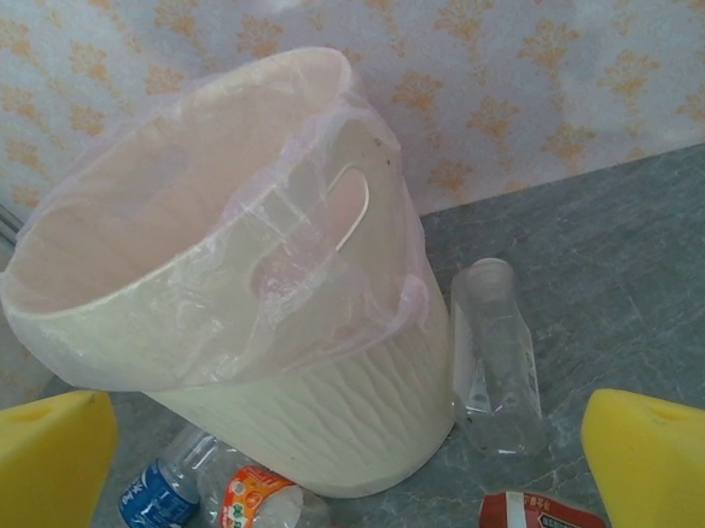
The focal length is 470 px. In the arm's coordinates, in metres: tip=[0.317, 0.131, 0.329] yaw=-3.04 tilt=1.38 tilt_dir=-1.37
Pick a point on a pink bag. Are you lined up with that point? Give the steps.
Pink bag: pixel (198, 179)
Going straight down, the gripper lands: below the picture
Offset right in the picture ≈ -0.191 m
Offset up in the picture ≈ 0.332 m
Picture right, in the arm's axes = (cos(yaw), sin(yaw)) = (cos(-3.04), sin(-3.04)) = (-0.995, -0.101)
Picture up, in the arm's axes = (-sin(yaw), cos(yaw)) = (0.101, -0.995)
Move = offset right * picture right + offset up * picture up = -0.191 * (-0.995, -0.101) + 0.332 * (0.101, -0.995) = (0.224, -0.311) m
New position = tip + move = (0.317, 0.131) + (0.224, -0.311) = (0.541, -0.180) m
Length of the move = sqrt(0.224^2 + (-0.311)^2) = 0.383 m
Lined up (within 0.02 m)? 0.383 >= 0.02, so no
